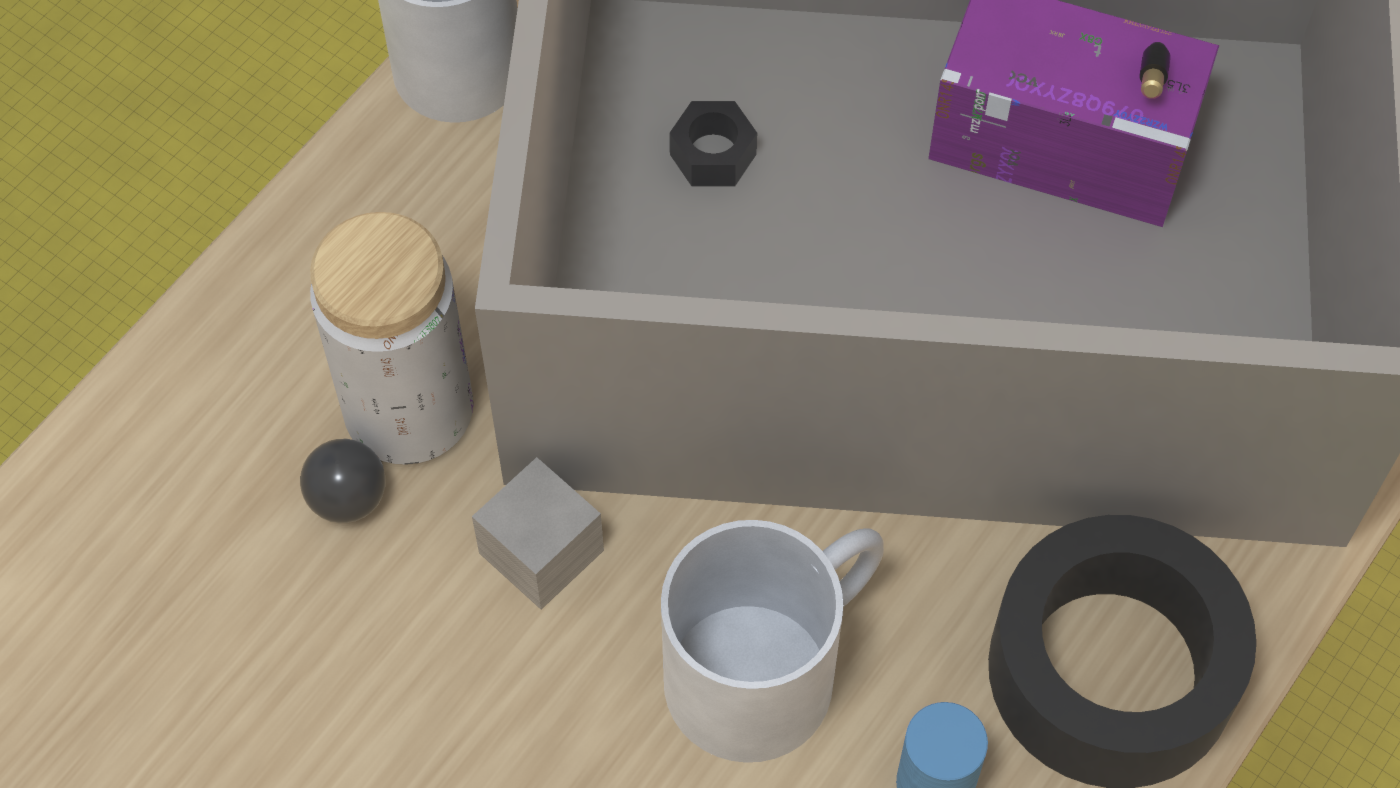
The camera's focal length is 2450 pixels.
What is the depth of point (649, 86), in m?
1.274
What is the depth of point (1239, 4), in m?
1.261
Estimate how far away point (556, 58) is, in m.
1.148
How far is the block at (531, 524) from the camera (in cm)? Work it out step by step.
Physical span ≈ 5.5 cm
Opposite edges: (499, 492), (579, 573)
Span in the image = √((579 − 499)² + (573 − 492)²) = 114 px
Distance = focal length × physical span / span in the image = 2450 × 5.5 / 114 = 118.2 cm
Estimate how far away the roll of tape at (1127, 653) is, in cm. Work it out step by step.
Physical span ≈ 11.1 cm
Opposite edges: (999, 611), (1243, 692)
Span in the image = √((1243 − 999)² + (692 − 611)²) = 257 px
Distance = focal length × physical span / span in the image = 2450 × 11.1 / 257 = 105.8 cm
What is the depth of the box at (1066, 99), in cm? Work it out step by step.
Physical span ≈ 12.3 cm
Opposite edges: (946, 65), (1190, 136)
Span in the image = √((1190 − 946)² + (136 − 65)²) = 254 px
Distance = focal length × physical span / span in the image = 2450 × 12.3 / 254 = 118.6 cm
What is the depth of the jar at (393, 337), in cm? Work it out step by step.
Physical span ≈ 6.1 cm
Opposite edges: (326, 356), (458, 320)
Span in the image = √((458 − 326)² + (356 − 320)²) = 137 px
Distance = focal length × physical span / span in the image = 2450 × 6.1 / 137 = 109.1 cm
